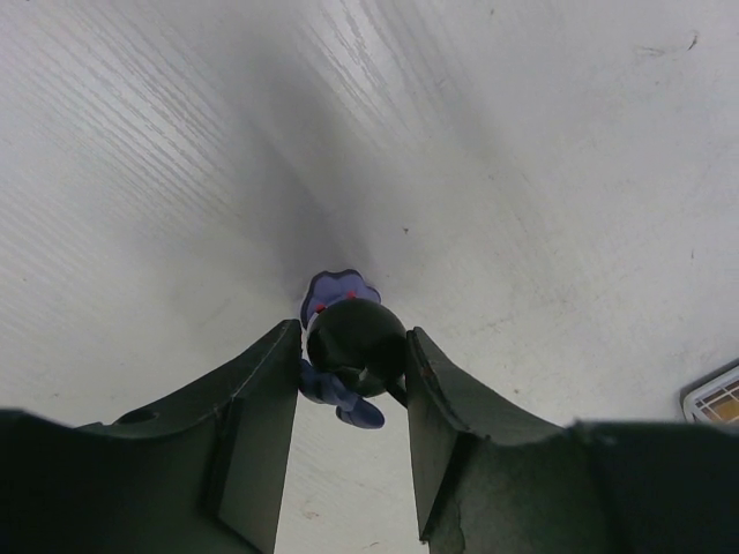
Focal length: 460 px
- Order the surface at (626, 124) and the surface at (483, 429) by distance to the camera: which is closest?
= surface at (483, 429)
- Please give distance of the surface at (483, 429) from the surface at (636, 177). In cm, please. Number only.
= 15
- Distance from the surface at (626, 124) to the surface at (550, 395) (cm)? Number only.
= 13
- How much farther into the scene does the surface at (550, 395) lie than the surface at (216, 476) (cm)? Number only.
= 16
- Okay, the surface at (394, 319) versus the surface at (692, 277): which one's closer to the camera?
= surface at (394, 319)
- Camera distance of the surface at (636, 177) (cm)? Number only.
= 18
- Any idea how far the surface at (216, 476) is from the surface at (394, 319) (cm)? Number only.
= 9
